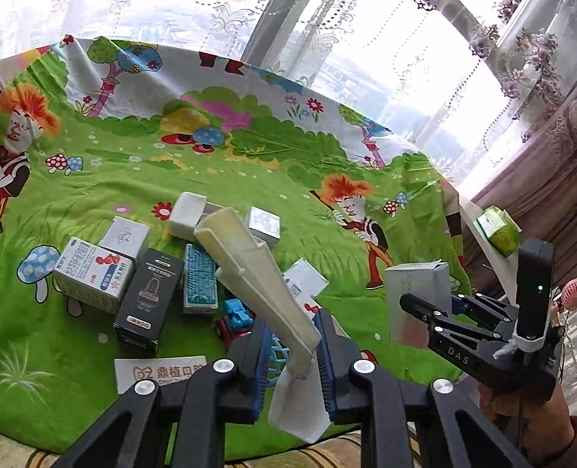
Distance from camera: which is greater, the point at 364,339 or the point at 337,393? The point at 364,339
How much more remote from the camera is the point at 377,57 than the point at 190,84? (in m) Approximately 0.081 m
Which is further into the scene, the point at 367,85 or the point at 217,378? The point at 367,85
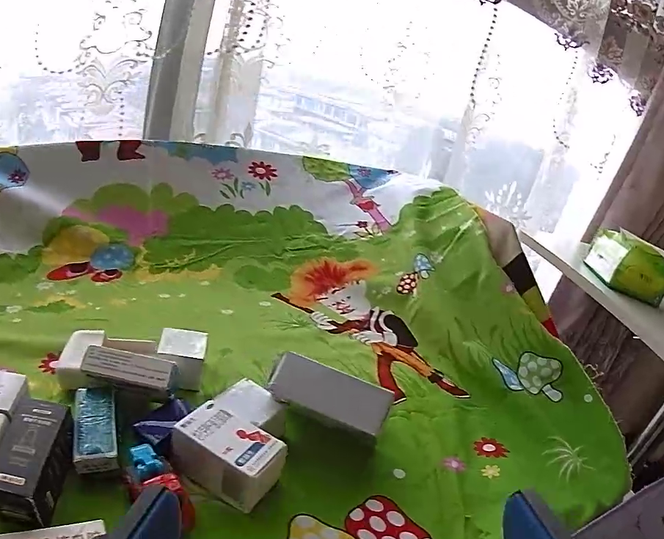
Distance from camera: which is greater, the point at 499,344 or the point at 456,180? The point at 456,180
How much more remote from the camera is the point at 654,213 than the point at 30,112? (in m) Approximately 0.342 m
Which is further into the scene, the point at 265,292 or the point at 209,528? The point at 265,292
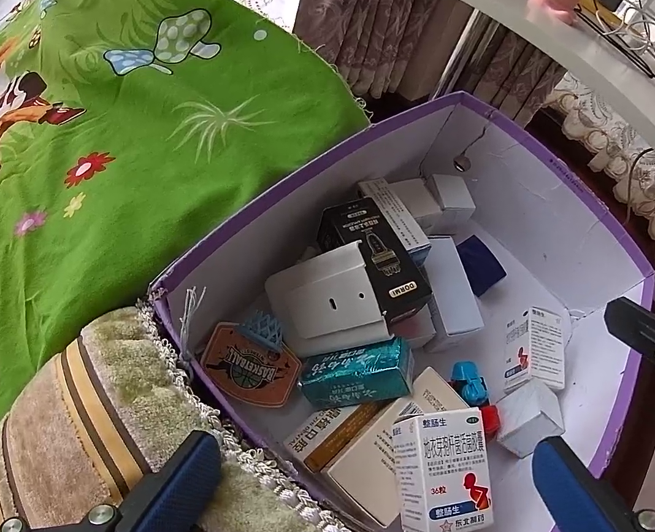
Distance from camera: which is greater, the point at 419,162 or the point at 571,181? The point at 419,162
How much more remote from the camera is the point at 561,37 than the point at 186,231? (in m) Approximately 0.062 m
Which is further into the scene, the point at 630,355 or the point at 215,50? The point at 215,50
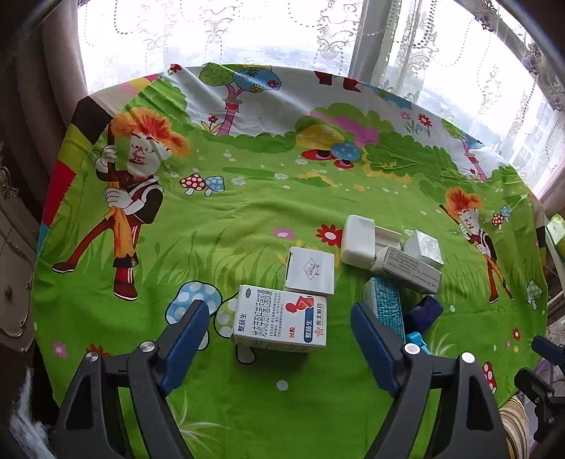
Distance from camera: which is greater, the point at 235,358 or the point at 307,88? The point at 307,88
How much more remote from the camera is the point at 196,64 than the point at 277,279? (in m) Approximately 0.121 m
